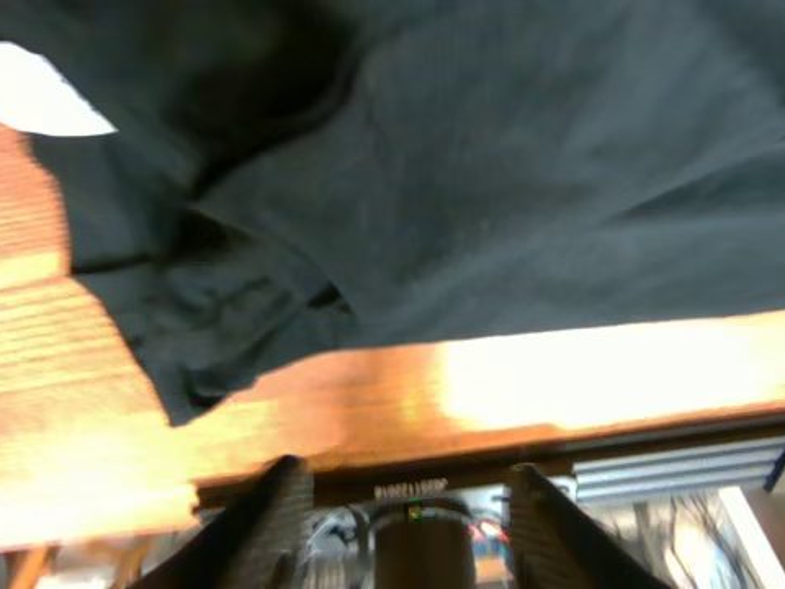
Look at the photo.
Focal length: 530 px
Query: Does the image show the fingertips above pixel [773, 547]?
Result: Yes.
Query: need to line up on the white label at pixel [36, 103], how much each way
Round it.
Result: It needs 5 in left and 2 in up.
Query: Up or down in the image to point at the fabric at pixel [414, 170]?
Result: Go up.
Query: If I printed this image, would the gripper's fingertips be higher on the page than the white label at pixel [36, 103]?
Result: No.
